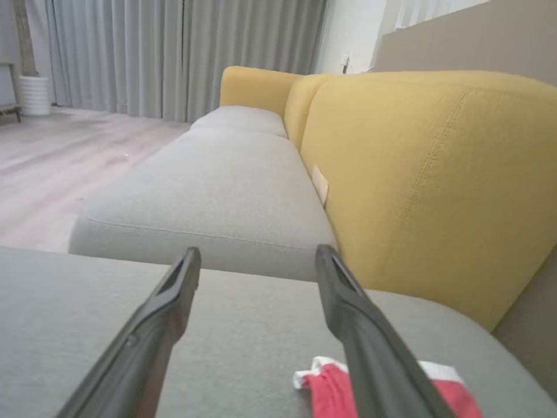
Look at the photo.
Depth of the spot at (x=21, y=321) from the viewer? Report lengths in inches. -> approximately 9 inches
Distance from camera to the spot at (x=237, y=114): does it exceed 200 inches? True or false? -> false
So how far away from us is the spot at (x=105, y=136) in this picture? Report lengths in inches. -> approximately 95 inches
